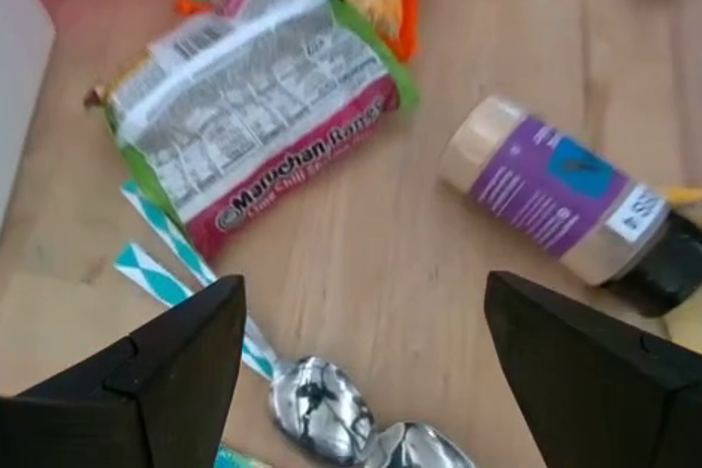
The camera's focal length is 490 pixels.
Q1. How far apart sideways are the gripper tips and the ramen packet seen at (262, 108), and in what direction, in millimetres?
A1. 36 mm to the left.

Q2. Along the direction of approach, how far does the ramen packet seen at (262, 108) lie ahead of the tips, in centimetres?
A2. About 13.1 cm.

